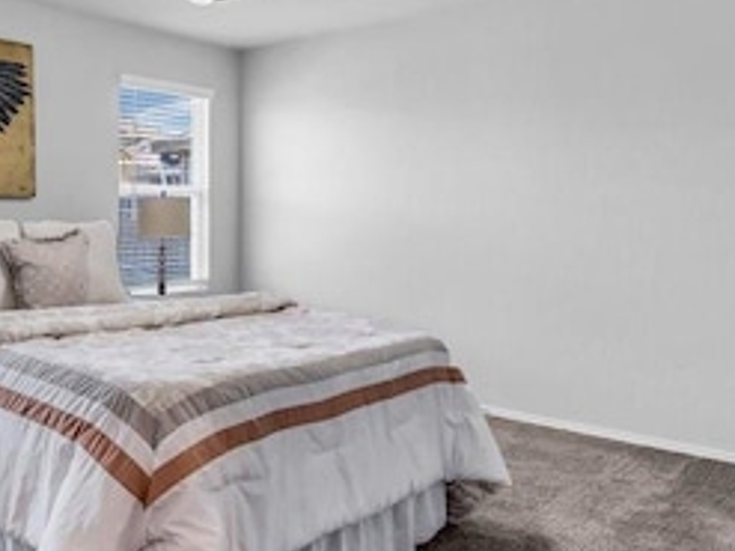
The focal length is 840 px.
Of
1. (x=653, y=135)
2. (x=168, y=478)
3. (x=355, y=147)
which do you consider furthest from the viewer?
(x=355, y=147)

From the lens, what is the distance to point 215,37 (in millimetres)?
5645

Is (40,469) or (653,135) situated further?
(653,135)

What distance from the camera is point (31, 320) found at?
9.28ft

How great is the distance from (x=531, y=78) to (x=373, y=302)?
1.66m

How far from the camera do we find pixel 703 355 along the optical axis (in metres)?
4.66

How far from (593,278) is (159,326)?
261 centimetres

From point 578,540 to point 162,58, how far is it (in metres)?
3.79

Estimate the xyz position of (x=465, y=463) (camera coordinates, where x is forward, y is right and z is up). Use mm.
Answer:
(3254, 312, -672)

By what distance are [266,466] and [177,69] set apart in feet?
12.6

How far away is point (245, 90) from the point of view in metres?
6.15

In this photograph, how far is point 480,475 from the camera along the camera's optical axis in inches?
129

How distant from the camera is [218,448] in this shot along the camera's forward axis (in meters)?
2.23

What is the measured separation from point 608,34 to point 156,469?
363 centimetres

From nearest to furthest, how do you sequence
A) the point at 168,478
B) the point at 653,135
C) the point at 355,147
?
the point at 168,478 → the point at 653,135 → the point at 355,147

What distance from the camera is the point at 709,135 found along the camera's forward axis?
4583 mm

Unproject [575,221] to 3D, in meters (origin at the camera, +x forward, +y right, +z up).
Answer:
(4.95, 1.05, 0.30)

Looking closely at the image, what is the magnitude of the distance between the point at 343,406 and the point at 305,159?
342 cm

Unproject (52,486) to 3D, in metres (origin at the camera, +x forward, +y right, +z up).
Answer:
(2.20, -0.87, -0.59)

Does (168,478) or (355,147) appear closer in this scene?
(168,478)

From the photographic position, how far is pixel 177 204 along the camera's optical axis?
4962 millimetres

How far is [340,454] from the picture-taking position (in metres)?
2.66
